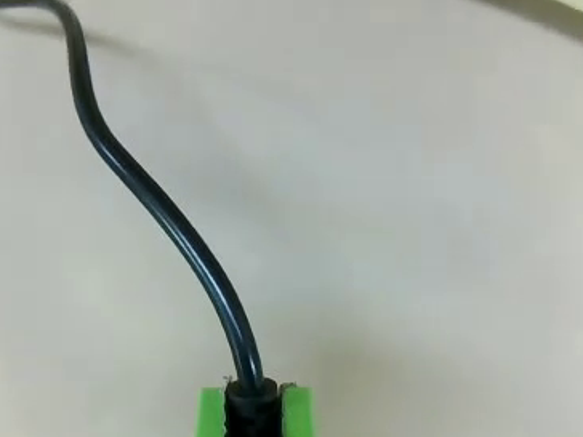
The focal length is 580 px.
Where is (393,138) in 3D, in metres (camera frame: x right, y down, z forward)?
(0.047, -0.037, 0.263)

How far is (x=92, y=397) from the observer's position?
0.868ft

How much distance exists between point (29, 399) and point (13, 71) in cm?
17.3

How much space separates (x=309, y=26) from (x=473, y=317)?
156 millimetres

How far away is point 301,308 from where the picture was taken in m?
0.262

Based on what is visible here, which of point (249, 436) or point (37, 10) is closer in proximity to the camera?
point (249, 436)

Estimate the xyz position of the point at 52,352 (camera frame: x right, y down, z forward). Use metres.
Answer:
(-0.119, 0.066, 0.267)

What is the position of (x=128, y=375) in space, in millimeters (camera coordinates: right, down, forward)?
(-78, 75, 264)

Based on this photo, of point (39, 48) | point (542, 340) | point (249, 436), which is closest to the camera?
point (249, 436)

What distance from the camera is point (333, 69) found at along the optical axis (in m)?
0.266

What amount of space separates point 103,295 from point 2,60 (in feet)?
0.457

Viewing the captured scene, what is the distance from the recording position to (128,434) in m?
0.263

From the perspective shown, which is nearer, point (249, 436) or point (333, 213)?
point (249, 436)

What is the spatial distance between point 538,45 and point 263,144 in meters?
0.145

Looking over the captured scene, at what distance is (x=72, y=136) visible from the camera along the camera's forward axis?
0.272 m

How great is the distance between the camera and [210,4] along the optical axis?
0.271 metres

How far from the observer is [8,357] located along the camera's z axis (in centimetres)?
26.8

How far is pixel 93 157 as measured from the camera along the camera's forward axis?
0.888ft

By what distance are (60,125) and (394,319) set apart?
188 millimetres

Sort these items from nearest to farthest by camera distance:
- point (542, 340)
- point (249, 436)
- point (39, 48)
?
point (249, 436) < point (542, 340) < point (39, 48)

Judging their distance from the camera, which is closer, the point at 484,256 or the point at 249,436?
the point at 249,436

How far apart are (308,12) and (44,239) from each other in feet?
0.560

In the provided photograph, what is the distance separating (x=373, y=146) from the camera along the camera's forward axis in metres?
0.263
